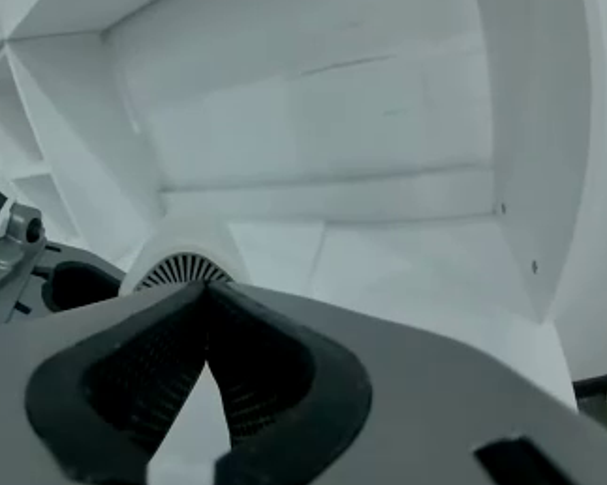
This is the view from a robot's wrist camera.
excess range of the spot at (93, 179) relative to the spot at (192, 25)	0.070m
estimated 3D distance, the spot at (404, 14) to the spot at (391, 10)	0.020m
camera range to the spot at (198, 87)	0.454m
